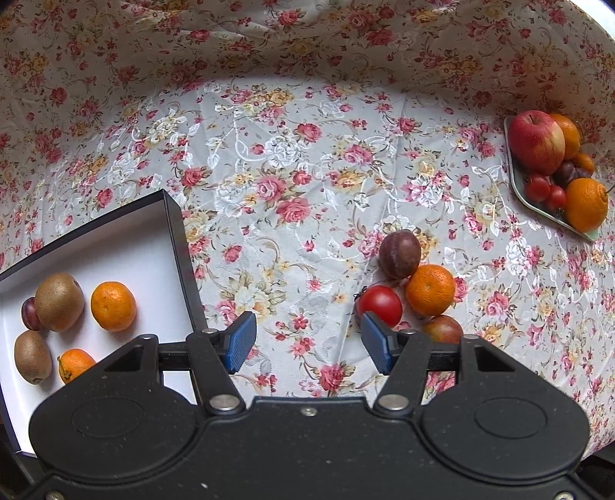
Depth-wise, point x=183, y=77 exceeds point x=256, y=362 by 3 in.
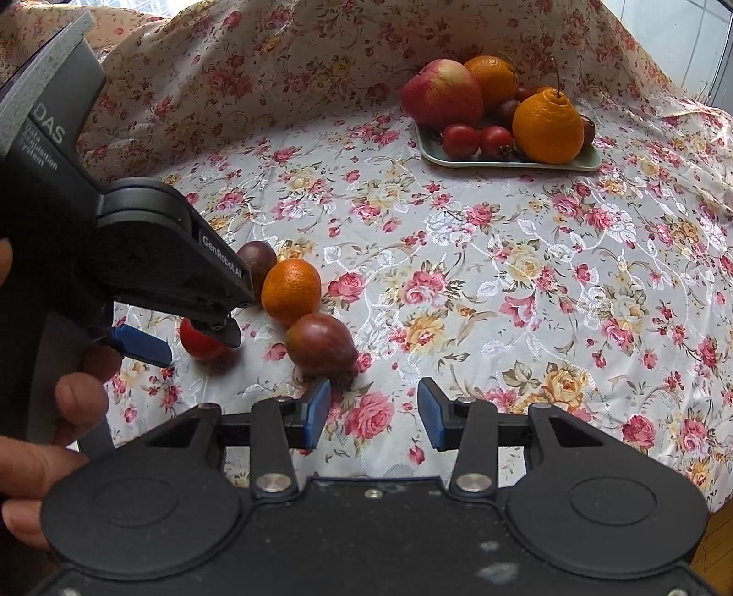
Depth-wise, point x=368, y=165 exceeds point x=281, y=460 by 9 in.
